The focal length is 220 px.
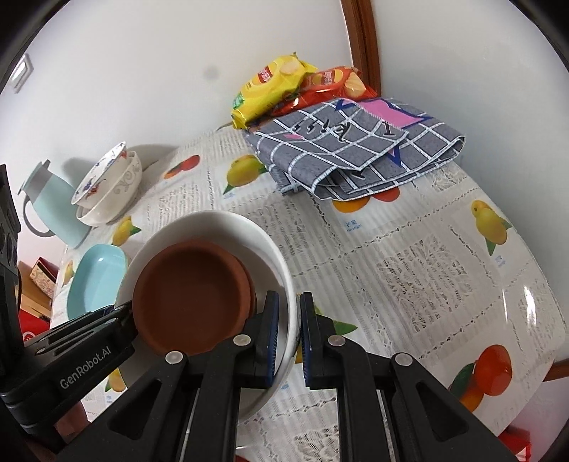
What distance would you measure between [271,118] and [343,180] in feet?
0.82

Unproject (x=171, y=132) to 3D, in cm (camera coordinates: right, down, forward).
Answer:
(-28.2, -26.4, 42.3)

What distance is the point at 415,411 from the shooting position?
4.0 cm

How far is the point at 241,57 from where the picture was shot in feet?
1.15

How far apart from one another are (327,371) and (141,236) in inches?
13.49

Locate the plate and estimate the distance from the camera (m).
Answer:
[249, 231], 0.116 m

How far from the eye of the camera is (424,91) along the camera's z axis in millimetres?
322

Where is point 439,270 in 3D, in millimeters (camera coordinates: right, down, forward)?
(142, 26, 170)

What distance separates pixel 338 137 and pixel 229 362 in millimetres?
283

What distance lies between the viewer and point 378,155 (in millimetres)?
224

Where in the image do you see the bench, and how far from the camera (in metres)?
[409, 256], 0.188 metres

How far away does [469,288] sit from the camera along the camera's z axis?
149mm

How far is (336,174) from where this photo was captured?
9.12 inches

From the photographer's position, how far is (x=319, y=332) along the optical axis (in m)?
0.08

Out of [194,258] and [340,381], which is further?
[194,258]

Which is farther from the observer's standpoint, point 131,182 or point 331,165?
point 131,182

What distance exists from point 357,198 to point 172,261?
0.20 meters

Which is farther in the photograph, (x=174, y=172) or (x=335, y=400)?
(x=174, y=172)

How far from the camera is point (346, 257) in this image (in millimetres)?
205
